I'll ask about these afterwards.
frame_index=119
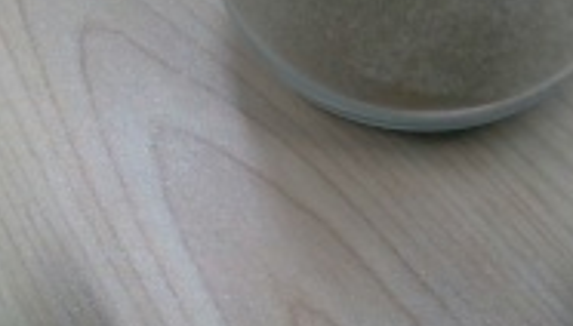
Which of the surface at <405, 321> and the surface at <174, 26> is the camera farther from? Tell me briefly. The surface at <174, 26> is farther.
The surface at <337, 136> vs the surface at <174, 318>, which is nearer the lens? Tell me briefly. The surface at <174, 318>, it seems.
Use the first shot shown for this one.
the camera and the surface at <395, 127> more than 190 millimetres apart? No.
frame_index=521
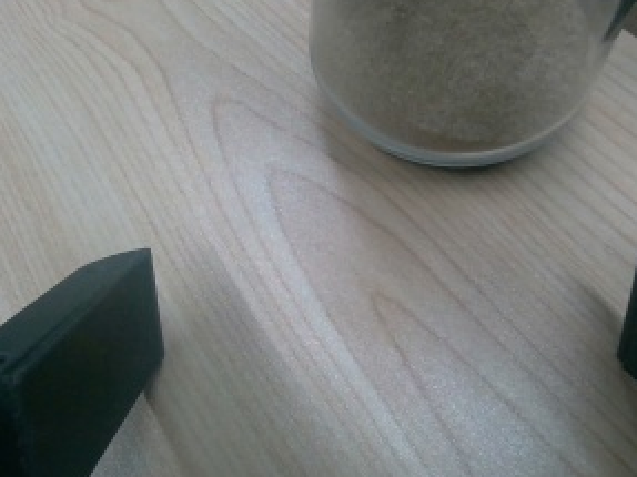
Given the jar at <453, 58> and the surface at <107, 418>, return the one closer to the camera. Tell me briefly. The surface at <107, 418> is nearer.
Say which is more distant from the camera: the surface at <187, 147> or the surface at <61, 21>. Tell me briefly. The surface at <61, 21> is the more distant one.
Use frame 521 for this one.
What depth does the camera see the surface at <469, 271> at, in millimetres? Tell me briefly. Estimated at 109 millimetres.
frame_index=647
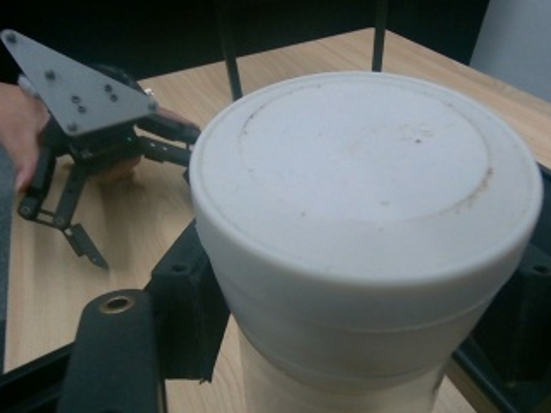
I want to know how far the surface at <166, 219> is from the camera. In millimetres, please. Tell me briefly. It's about 301 millimetres away.
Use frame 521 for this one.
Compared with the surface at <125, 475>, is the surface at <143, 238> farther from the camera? Yes.
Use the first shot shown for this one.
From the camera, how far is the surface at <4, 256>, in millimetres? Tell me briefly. Close to 109 millimetres.
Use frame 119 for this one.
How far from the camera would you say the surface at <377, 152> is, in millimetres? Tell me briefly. That's 123 millimetres.
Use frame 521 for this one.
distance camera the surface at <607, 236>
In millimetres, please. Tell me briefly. Around 111 millimetres.
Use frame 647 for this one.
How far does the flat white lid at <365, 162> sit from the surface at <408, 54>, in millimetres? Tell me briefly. That's roughly 551 millimetres.
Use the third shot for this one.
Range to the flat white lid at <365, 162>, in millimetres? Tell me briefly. Maybe 59 millimetres.
